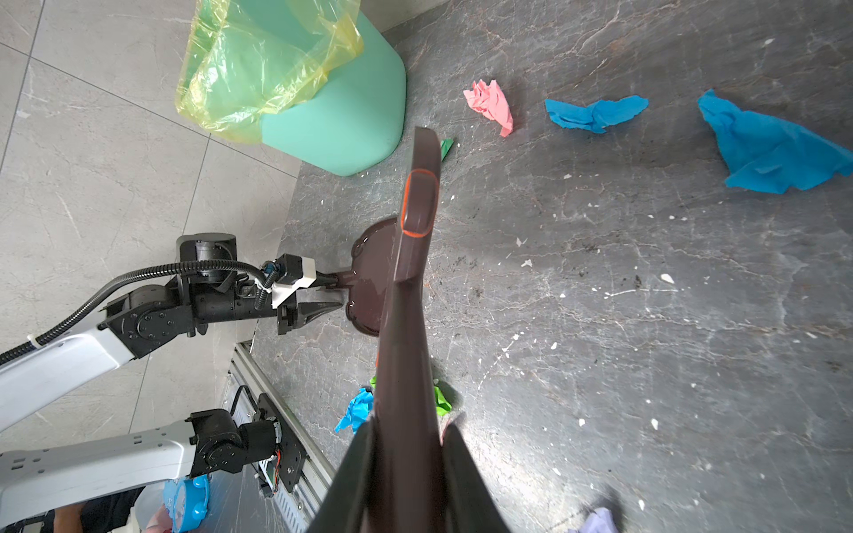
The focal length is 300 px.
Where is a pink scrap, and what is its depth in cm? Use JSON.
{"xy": [487, 101], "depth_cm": 37.5}
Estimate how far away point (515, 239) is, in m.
0.326
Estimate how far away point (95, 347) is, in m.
0.343
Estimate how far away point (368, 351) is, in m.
0.451
